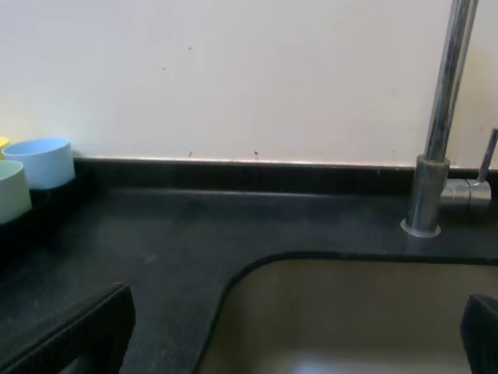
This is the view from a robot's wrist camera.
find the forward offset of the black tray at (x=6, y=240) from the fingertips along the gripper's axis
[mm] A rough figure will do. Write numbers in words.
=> two hundred eleven millimetres
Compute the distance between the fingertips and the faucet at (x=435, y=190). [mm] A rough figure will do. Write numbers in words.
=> three hundred thirty-one millimetres
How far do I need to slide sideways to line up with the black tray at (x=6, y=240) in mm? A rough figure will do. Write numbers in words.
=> left by three hundred seventeen millimetres
